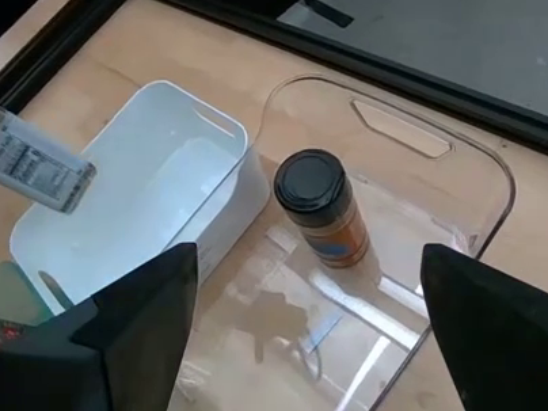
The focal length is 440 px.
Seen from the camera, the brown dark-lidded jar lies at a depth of 10 inches.
